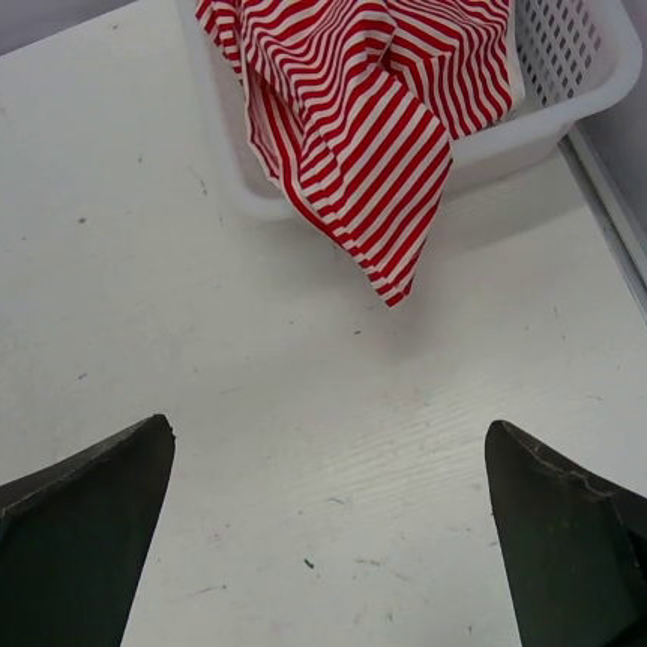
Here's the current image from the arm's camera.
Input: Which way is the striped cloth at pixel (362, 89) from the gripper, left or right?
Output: right
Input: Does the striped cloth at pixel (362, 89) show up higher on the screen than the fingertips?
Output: yes
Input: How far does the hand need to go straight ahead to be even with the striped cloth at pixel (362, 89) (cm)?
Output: 24.9
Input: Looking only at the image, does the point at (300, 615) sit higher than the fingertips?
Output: no
